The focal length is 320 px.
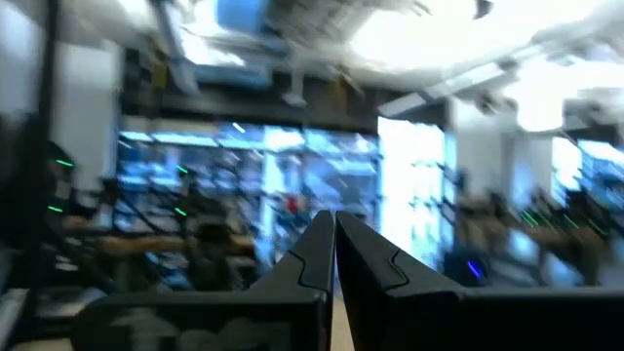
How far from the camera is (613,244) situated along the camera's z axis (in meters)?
3.351

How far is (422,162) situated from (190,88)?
121.26 inches

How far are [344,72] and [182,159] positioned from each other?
7.224ft

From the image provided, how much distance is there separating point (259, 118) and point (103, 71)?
1.710m

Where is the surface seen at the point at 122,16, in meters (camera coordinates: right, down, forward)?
(-1.756, -1.480, 2.926)

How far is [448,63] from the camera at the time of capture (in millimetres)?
3600

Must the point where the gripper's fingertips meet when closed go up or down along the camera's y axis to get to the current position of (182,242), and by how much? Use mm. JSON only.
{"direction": "down", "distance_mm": 337}

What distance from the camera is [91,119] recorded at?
3178 mm

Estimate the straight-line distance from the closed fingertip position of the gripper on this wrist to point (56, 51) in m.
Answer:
0.781

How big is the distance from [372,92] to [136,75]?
9.547ft

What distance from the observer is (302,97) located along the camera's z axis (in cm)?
409.0

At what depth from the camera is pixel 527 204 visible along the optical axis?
3682mm

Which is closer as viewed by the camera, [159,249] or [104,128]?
[159,249]

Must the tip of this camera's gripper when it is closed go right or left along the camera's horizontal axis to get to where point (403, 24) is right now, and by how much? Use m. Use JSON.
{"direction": "right", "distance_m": 0.887}

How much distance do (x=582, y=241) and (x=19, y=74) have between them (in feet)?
17.959

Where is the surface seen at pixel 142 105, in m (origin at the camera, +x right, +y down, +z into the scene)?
(-1.926, -0.791, 3.618)

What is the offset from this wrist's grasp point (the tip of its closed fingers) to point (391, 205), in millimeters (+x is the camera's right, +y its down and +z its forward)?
(1055, 383, 4080)

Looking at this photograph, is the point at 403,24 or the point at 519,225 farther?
the point at 519,225

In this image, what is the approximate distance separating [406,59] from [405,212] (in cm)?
189.8

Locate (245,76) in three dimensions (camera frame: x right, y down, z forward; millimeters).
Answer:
(-783, -1175, 3792)

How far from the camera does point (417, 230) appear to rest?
4127 mm

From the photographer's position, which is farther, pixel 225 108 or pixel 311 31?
pixel 225 108

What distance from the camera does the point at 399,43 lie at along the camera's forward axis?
3327 millimetres

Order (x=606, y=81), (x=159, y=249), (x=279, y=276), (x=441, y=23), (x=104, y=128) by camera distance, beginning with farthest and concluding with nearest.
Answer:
(x=606, y=81)
(x=104, y=128)
(x=441, y=23)
(x=159, y=249)
(x=279, y=276)

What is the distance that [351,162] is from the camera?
421.5cm

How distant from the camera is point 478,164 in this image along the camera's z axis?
405.7 centimetres

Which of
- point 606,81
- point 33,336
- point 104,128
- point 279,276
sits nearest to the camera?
point 279,276
